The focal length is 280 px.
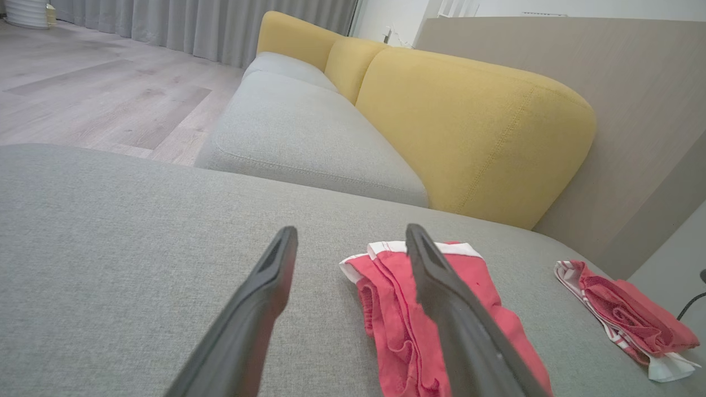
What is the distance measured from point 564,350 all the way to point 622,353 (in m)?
0.111

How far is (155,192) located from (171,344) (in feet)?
0.653

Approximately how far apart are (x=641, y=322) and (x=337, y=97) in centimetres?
131.8

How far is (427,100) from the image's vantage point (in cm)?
91.3

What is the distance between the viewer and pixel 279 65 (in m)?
1.792

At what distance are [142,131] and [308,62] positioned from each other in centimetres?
177.1

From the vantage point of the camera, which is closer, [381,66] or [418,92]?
[418,92]

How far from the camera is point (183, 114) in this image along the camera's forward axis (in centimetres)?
151.8

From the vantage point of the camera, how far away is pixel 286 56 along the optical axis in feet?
7.982

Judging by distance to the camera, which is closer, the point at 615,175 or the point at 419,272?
the point at 419,272

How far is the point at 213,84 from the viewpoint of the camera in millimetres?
2281

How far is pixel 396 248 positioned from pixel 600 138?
0.778m

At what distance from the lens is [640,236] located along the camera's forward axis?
66.2 centimetres

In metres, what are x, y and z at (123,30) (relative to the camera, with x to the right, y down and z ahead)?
(-2.428, -1.785, 2.835)

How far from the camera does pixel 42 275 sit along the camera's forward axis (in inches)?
7.19

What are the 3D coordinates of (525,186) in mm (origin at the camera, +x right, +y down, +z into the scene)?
(429, -29, 687)

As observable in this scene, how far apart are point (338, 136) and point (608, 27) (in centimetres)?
78.8

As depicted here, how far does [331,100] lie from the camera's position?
48.65 inches

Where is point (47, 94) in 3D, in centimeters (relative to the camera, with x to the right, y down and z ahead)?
(-143.0, -49.1, 120.9)

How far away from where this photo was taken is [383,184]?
2.186 ft

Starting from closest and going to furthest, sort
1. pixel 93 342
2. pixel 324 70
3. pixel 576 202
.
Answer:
pixel 93 342, pixel 576 202, pixel 324 70

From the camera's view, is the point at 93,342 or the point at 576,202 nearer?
the point at 93,342

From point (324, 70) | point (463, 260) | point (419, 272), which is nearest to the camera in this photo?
point (419, 272)
